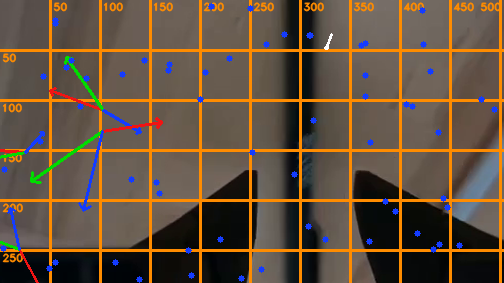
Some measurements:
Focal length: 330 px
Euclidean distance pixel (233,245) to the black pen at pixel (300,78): 5.4 centimeters.
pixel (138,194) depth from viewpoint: 11.8 centimeters.
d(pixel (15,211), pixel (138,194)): 4.1 centimeters.
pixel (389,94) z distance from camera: 10.8 centimeters.
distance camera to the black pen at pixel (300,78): 10.1 centimeters.
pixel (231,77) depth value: 10.5 centimeters.
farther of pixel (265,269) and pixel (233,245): Pixel (265,269).
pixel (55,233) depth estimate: 12.2 centimeters.
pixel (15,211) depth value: 11.8 centimeters.
